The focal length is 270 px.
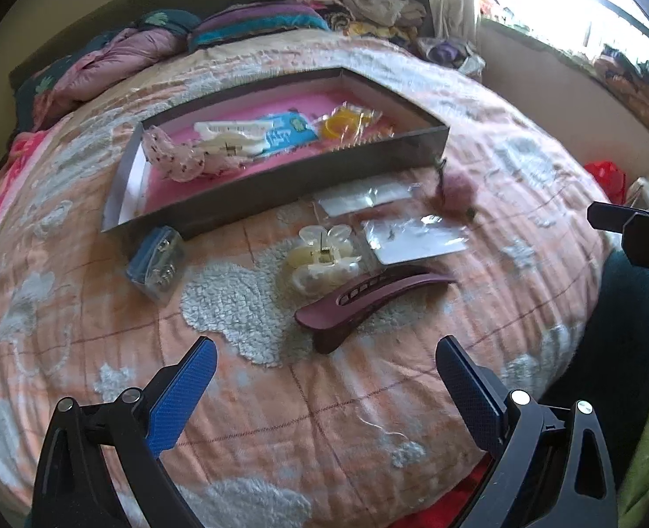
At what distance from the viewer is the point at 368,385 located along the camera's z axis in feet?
0.450

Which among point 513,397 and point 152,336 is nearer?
point 513,397

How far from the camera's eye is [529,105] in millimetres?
1053

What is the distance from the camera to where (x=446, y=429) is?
12.7cm

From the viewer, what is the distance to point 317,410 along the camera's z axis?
0.425ft

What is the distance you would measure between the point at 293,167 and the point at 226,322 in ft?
0.360

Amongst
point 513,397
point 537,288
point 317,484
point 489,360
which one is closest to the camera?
point 513,397

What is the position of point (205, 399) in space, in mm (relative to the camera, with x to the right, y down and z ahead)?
(-67, 76, 128)

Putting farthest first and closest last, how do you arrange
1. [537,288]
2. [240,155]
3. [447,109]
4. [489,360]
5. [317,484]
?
[447,109], [240,155], [537,288], [489,360], [317,484]

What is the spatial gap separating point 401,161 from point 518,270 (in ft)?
0.439

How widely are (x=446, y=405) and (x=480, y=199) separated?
177 millimetres

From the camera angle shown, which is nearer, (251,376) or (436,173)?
(251,376)

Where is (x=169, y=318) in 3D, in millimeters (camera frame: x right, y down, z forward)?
(-101, 35, 152)

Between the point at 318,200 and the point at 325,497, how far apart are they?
0.198 m

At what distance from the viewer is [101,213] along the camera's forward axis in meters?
0.210

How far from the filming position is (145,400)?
0.061 m

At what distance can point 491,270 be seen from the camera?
175mm

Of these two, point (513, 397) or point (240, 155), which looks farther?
point (240, 155)

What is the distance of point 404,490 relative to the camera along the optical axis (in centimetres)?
11.9

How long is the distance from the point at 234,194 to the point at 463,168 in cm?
21.9

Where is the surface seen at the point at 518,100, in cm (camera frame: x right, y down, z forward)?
(118.8, -100.6, 110.2)

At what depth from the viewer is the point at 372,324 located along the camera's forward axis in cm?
15.6

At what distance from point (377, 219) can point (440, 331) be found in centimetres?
8.9
